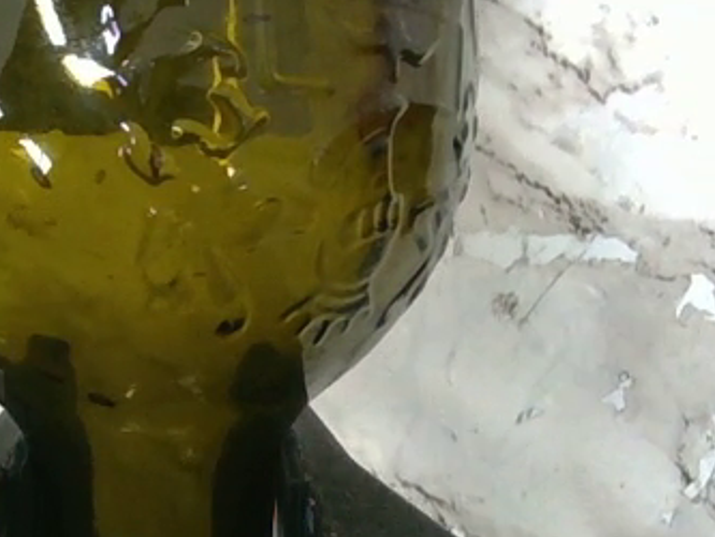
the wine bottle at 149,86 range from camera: 9.2 cm.
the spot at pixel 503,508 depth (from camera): 22.0 cm.
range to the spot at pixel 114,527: 10.8 cm.
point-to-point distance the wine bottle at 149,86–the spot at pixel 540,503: 15.8 cm.
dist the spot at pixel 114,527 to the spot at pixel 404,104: 6.0 cm.
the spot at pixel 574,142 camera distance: 20.3 cm.
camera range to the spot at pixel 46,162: 9.2 cm.
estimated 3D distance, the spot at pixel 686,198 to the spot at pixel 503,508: 7.9 cm.
